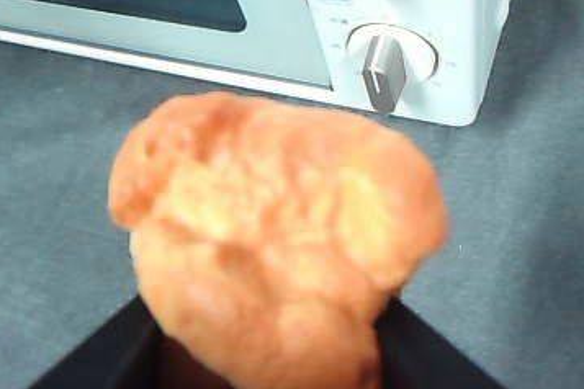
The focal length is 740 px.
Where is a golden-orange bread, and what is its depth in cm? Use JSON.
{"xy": [277, 218], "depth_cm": 9.9}
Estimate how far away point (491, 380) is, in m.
0.086
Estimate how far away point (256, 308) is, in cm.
9.3
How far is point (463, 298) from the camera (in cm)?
31.7
